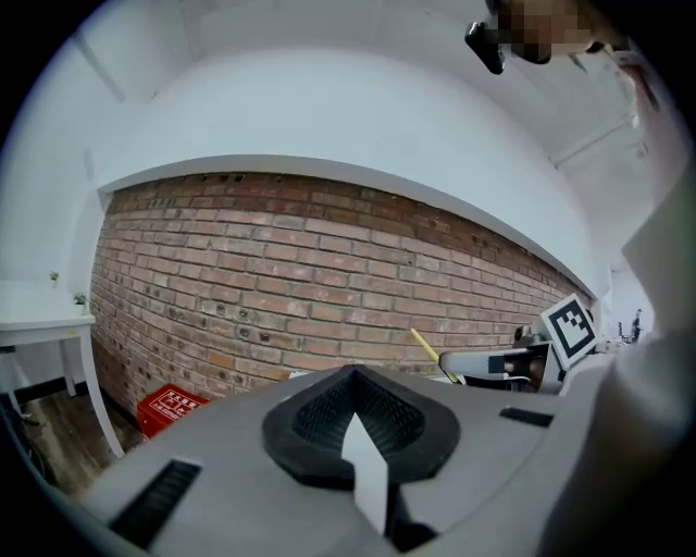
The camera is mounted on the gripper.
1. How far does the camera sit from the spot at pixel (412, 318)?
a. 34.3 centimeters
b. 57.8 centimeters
b.
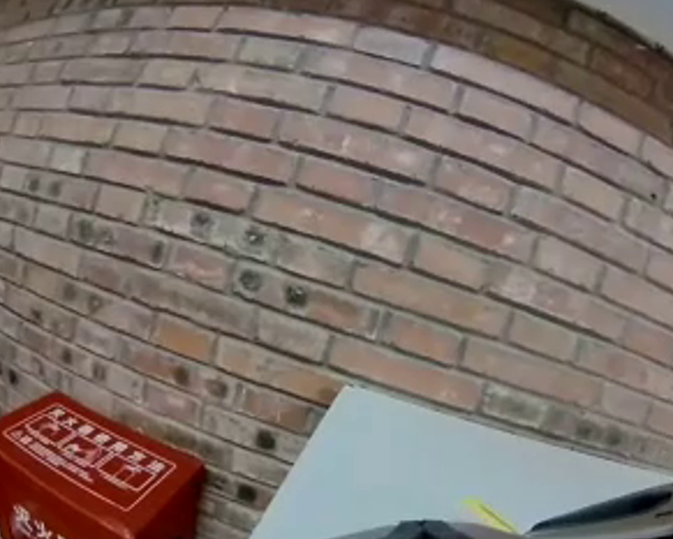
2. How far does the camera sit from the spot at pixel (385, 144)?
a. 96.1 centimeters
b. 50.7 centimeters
b.
